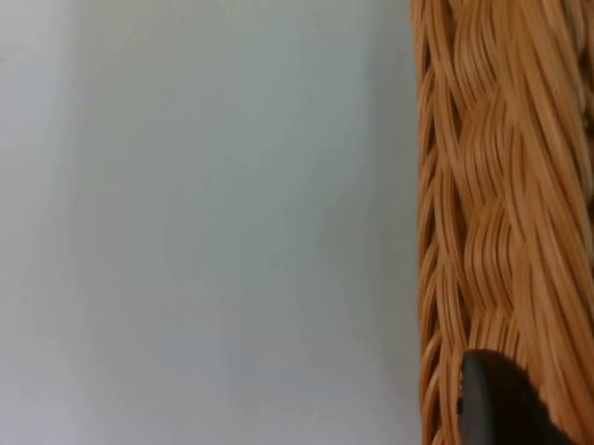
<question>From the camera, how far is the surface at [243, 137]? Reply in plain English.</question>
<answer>Estimated at 11.7 inches.</answer>
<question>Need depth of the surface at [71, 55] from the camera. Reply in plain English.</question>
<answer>It's roughly 10.8 inches from the lens.</answer>
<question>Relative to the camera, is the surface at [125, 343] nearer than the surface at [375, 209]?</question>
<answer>Yes</answer>
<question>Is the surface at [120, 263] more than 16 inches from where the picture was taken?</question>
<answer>No</answer>
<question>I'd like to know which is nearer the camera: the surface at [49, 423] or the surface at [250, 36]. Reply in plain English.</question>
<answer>Going with the surface at [49, 423].</answer>
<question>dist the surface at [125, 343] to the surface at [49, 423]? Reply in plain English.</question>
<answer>Approximately 1.7 inches.</answer>
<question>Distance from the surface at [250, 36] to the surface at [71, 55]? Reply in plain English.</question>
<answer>~3.7 inches</answer>
